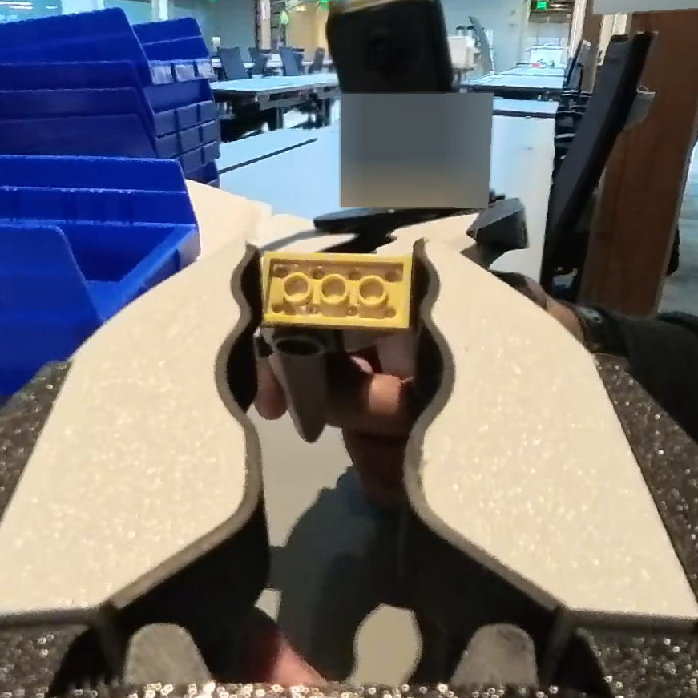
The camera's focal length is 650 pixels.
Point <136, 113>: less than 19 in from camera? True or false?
False.
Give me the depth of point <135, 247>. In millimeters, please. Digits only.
507
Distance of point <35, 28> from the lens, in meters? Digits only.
0.623
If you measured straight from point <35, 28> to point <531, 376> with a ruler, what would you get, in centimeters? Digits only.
71.4
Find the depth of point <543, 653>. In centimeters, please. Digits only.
6.6
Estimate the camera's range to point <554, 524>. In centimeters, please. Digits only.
7.2
